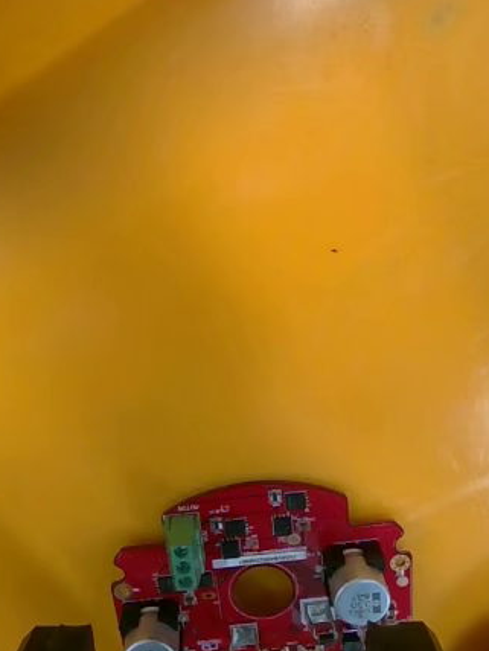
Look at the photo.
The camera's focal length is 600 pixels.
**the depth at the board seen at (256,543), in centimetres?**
In this image, the depth of the board seen at (256,543) is roughly 17.2 centimetres.

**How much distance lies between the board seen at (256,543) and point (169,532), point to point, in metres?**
The actual distance between the board seen at (256,543) and point (169,532) is close to 0.026 metres.

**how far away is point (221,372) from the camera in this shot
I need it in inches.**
In this image, the depth of point (221,372) is roughly 6.1 inches.

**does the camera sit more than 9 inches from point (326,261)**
Nope

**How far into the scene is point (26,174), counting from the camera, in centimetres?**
Looking through the camera, point (26,174) is about 13.3 centimetres away.

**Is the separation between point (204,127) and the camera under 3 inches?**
Nope

